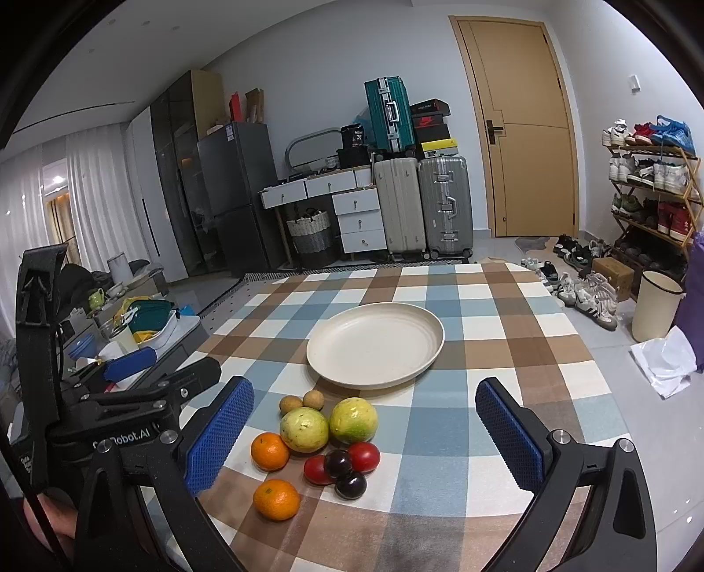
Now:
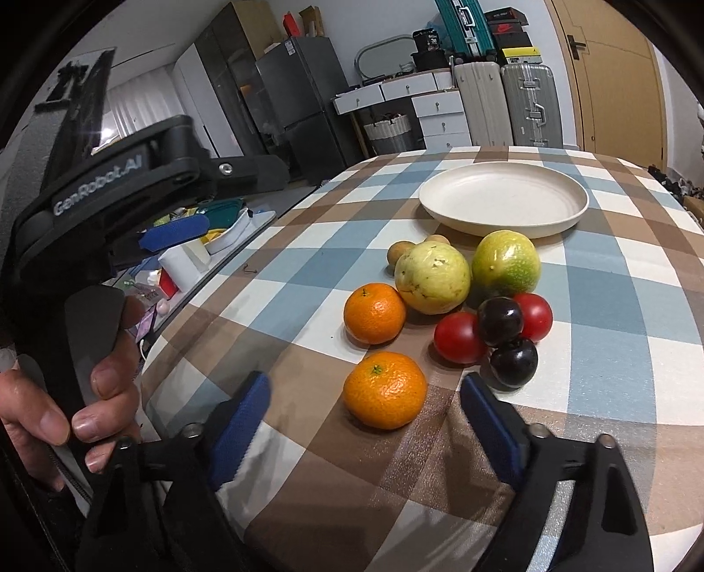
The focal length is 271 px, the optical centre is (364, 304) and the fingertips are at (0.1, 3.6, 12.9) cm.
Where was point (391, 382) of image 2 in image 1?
[276, 497]
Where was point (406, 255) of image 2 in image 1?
[285, 419]
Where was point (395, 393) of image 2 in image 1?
[279, 503]
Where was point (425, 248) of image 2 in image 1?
[296, 416]
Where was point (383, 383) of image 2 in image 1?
[272, 498]
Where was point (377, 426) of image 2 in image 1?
[273, 519]
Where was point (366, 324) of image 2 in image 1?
[264, 460]
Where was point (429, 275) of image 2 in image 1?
[297, 435]
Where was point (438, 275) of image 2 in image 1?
[302, 435]
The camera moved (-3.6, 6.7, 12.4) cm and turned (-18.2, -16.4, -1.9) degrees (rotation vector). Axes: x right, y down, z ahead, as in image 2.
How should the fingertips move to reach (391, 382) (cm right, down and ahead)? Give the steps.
Same point in image 1: (276, 497)
Lens distortion: too large to triangulate
Depth by eye ~ 14.1 cm
Right of the camera ~ 1.5 cm
Down from the camera ~ 4.2 cm
From the fingertips = (right, down, depth) - fingertips = (1.5, 4.2, 14.1) - (0.1, 3.6, 12.9) = (1.4, 0.6, 1.2) cm
Between the fingers? maybe
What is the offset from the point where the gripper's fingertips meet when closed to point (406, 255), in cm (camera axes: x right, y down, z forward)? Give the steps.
Same point in image 1: (285, 419)
Lens distortion: too large to triangulate
Depth by eye ~ 19.0 cm
Right of the camera = (x - centre x) * depth / focal length = (406 - 364) * 19.0 / 271 = 2.9 cm
Down from the camera = (y - centre y) * depth / focal length = (255 - 304) * 19.0 / 271 = -3.4 cm
From the fingertips = (right, down, depth) - fingertips = (2.9, -3.4, 19.0) - (0.1, 3.6, 12.9) = (2.8, -7.0, 6.1) cm
Between the fingers? no
